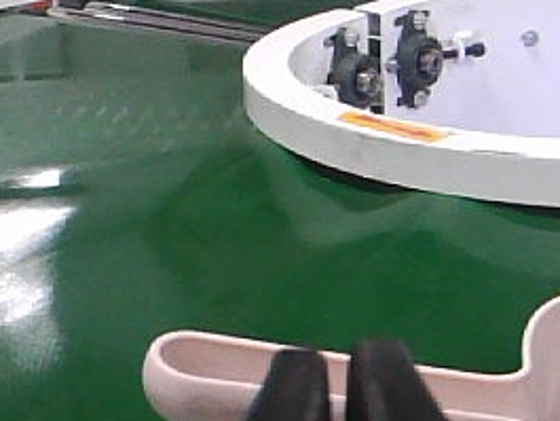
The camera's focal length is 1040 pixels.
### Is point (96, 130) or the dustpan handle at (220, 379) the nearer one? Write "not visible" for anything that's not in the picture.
the dustpan handle at (220, 379)

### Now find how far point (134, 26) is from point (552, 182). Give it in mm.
720 mm

